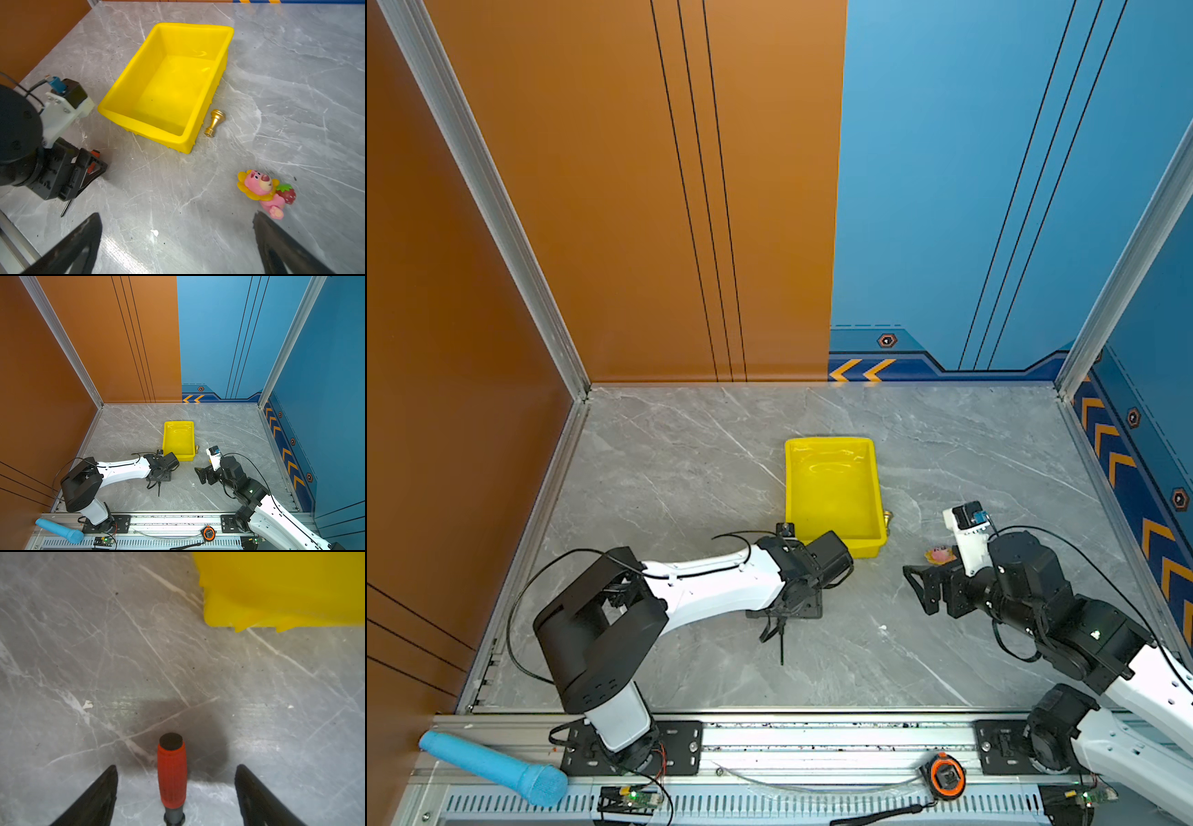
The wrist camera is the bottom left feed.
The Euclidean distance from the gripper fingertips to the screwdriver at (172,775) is 0.003 m.
